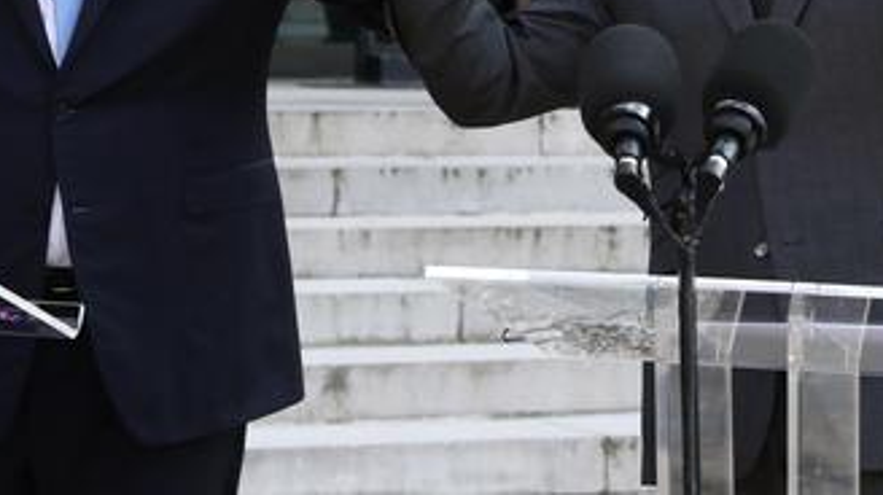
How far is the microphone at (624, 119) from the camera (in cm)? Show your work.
Edges: (645, 26), (618, 190)
Actual span across the view ≈ 17.7 cm
Span in the image = √((645 − 618)² + (190 − 26)²) = 166 px
Focal length ≈ 6370 px
Depth = focal length × actual span / span in the image = 6370 × 17.7 / 166 = 679.2 cm
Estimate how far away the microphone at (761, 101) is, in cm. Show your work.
Edges: (788, 24), (701, 200)
Actual span across the view ≈ 20.9 cm
Span in the image = √((788 − 701)² + (200 − 24)²) = 196 px
Depth = focal length × actual span / span in the image = 6370 × 20.9 / 196 = 679.2 cm
